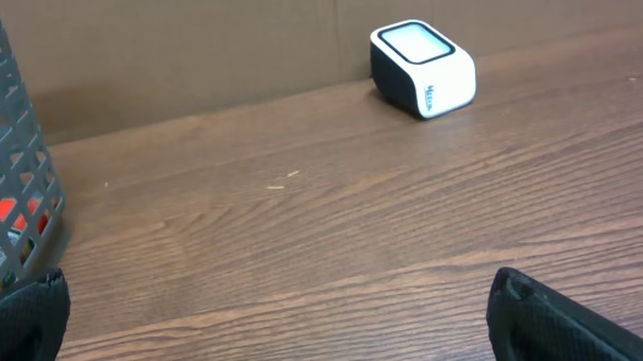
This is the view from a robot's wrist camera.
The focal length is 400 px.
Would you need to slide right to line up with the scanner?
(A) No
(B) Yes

B

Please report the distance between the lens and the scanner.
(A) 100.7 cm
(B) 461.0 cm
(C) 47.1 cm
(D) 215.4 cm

C

